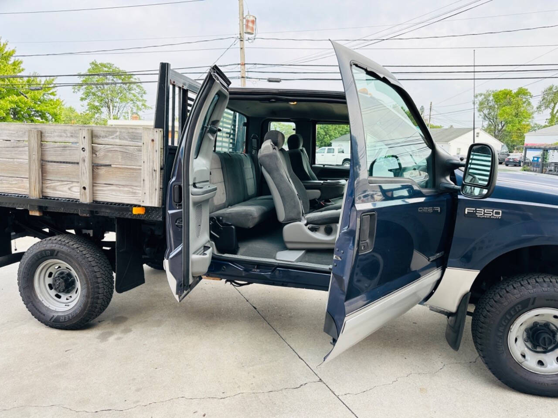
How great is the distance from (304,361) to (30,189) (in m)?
2.56

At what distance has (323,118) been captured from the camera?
5172 millimetres

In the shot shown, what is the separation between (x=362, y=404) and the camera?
2.47 metres

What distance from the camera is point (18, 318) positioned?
3588 millimetres

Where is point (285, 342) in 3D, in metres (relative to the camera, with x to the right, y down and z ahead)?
(0.06, 1.13, 3.29)

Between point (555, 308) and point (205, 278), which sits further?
point (205, 278)

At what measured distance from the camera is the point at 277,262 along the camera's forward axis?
302 cm

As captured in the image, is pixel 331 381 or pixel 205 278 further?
pixel 205 278

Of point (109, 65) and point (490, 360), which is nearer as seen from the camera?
point (490, 360)

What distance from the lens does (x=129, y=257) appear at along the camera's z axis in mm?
3375

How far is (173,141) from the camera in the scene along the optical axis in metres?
3.17

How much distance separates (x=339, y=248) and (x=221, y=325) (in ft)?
6.11

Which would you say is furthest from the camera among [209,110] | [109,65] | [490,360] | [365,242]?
[109,65]

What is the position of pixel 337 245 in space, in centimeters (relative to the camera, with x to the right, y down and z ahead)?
(33, 20, 219)

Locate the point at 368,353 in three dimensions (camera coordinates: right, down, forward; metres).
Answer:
(0.72, 1.17, 3.13)

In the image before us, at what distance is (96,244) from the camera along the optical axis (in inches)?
140

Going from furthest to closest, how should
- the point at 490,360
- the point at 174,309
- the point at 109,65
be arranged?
the point at 109,65
the point at 174,309
the point at 490,360

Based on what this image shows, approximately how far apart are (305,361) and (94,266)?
6.26ft

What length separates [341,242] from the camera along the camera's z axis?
2.16 m

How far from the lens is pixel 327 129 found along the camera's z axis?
550 cm

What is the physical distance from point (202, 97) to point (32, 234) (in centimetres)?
229

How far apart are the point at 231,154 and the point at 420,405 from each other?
2933 millimetres

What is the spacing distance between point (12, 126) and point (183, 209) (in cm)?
165
